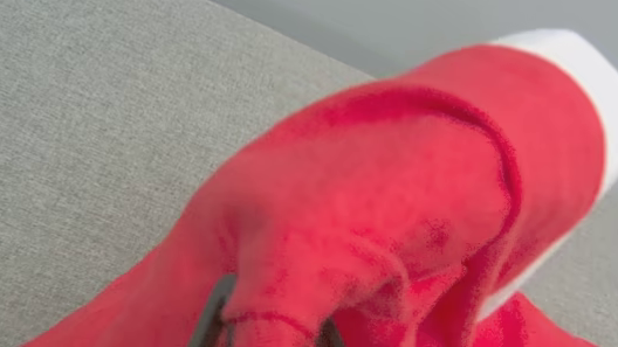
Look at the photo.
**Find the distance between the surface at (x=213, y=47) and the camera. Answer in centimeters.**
31.4

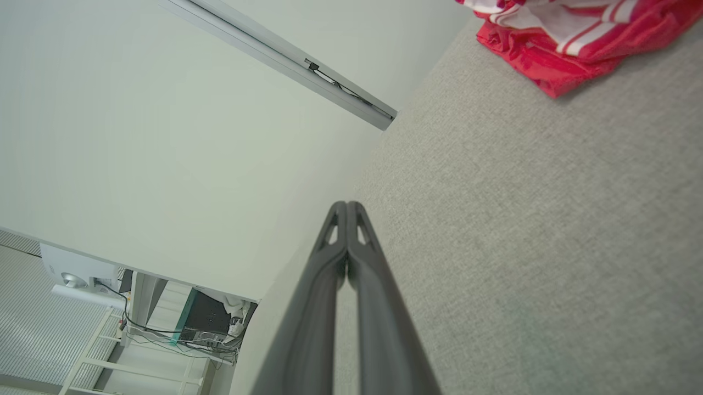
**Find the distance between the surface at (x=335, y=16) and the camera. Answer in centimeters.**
56.3

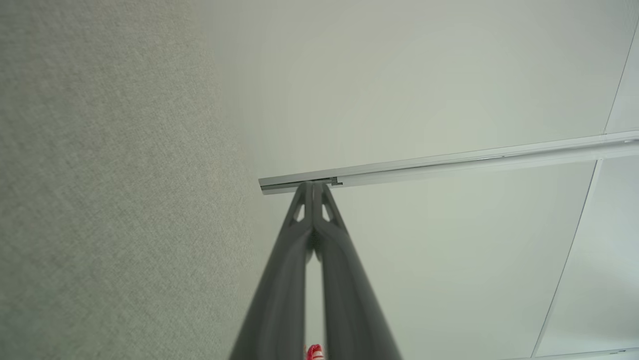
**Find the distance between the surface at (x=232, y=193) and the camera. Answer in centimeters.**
32.6

